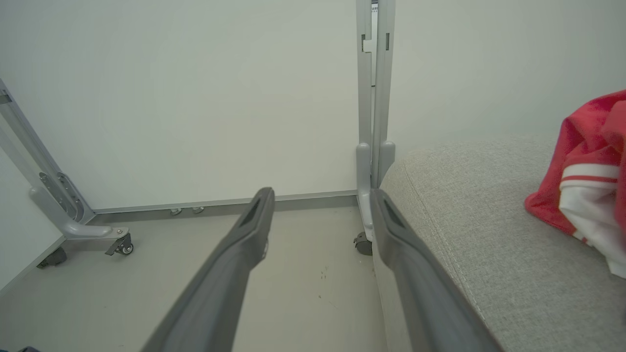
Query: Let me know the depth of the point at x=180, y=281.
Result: Roughly 63.1 cm.
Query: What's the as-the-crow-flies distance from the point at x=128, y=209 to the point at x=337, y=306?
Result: Roughly 78.2 cm.
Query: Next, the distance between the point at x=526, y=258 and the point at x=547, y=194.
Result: Roughly 6.2 cm.
